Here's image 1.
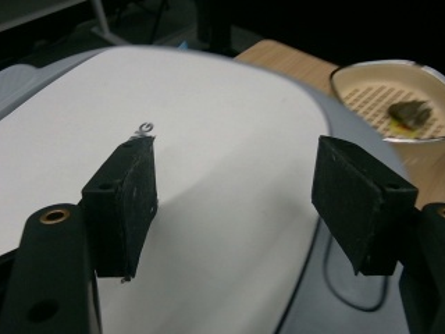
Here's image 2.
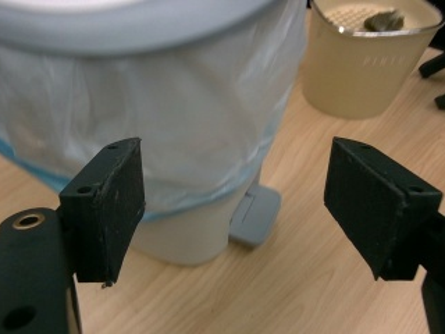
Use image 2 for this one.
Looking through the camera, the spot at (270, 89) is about 17.7 cm away.
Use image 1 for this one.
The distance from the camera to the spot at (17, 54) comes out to 191.6 cm.
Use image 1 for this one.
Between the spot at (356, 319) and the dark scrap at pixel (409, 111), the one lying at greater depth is the dark scrap at pixel (409, 111).
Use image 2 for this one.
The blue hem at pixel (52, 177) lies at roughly 18.7 cm from the camera.
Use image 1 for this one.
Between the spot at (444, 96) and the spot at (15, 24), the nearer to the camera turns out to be the spot at (444, 96).
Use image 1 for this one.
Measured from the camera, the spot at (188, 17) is 220.3 cm away.
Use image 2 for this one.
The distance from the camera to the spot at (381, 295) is 28.5 cm.
